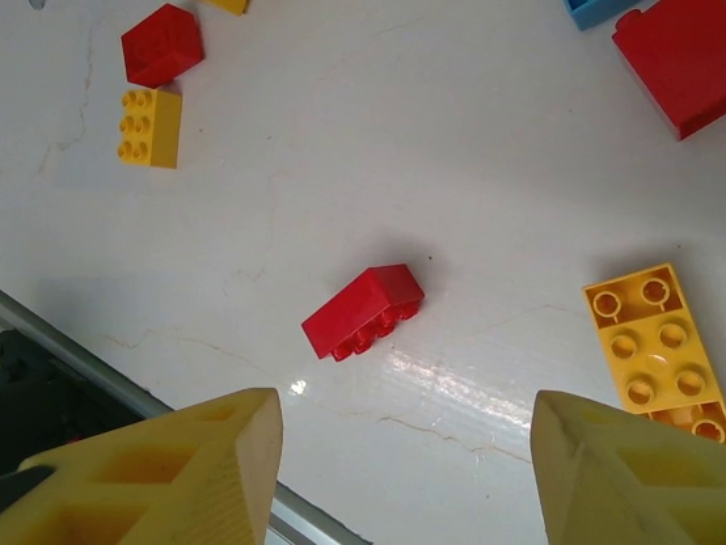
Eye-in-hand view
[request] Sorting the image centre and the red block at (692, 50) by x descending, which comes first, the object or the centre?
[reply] The object
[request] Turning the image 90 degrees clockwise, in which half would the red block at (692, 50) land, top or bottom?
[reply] Bottom
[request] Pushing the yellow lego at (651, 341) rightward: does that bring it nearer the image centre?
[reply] No
